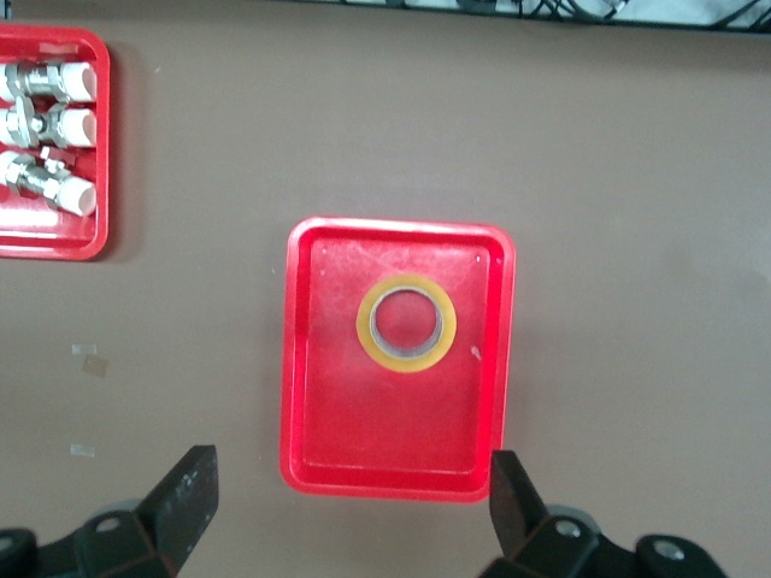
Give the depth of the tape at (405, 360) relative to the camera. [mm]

525 mm

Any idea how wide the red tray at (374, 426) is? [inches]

10.4 in

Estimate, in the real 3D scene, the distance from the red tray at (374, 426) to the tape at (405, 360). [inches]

4.5 in

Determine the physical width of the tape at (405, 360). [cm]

11.0 cm

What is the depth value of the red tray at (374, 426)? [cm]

58.3 cm

